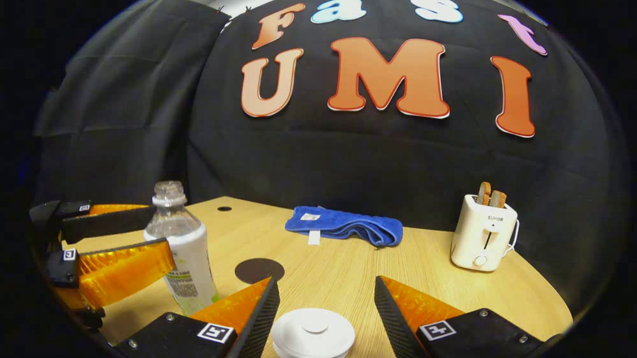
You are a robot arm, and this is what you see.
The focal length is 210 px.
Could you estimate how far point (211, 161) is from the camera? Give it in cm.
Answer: That's 90.6 centimetres.
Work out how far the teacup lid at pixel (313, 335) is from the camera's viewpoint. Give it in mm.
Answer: About 136 millimetres.
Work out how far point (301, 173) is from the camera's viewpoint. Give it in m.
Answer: I'd estimate 0.726 metres.
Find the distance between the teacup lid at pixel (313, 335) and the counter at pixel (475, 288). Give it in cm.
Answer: It's about 32.6 centimetres.
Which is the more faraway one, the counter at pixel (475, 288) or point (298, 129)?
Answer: Point (298, 129) is more distant.
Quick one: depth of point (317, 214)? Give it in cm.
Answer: The camera is 68.2 centimetres from point (317, 214).
